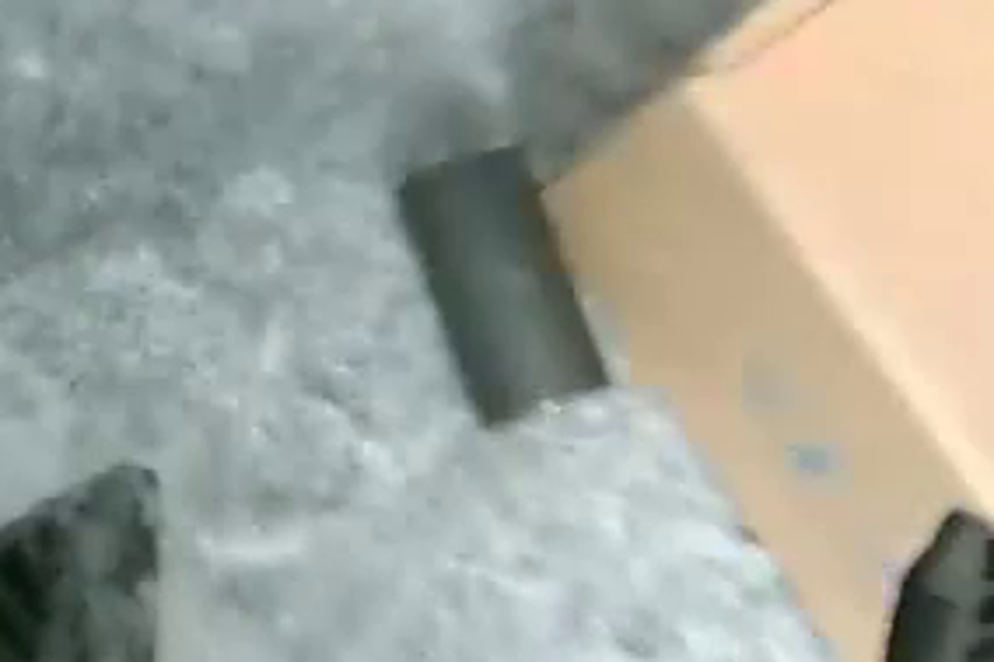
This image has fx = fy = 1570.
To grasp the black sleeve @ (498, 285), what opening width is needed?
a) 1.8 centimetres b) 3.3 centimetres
a
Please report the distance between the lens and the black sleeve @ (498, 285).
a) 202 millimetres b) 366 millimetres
a
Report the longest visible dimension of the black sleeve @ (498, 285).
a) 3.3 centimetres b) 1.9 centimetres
a
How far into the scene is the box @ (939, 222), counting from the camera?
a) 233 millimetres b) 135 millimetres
a
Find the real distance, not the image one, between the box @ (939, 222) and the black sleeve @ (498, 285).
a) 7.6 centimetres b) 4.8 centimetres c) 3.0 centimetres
a
